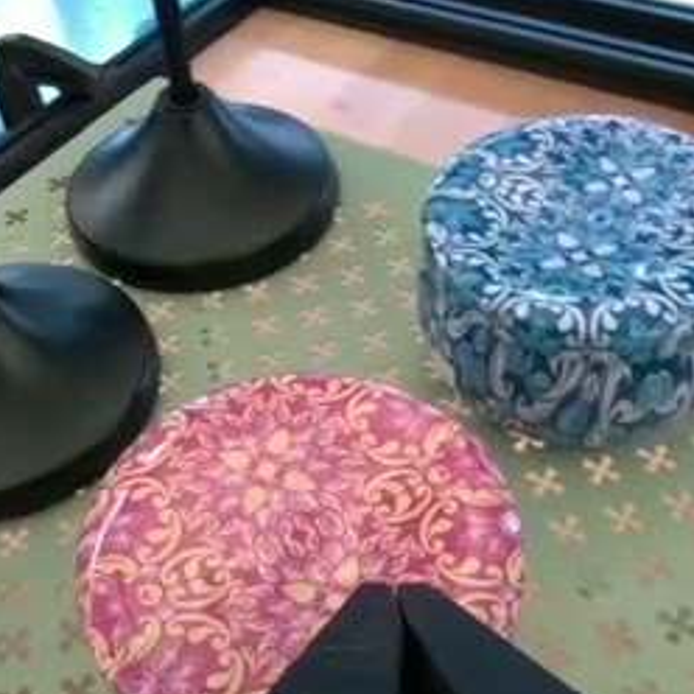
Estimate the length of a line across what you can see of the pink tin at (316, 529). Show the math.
Physical size: about 6.1 cm
Opposite edges: (84, 624), (491, 459)
Size in the image = sqrt((491 - 84)^2 + (624 - 459)^2) = 439 px
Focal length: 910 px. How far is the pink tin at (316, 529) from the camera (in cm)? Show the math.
Depth = focal length * physical size / size in the image = 910 * 6.1 / 439 = 12.6 cm
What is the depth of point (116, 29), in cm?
243.0
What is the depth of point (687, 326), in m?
0.146
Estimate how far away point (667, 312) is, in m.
0.146
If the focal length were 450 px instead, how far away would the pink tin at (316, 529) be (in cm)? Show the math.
Depth = focal length * physical size / size in the image = 450 * 6.1 / 439 = 6.3 cm
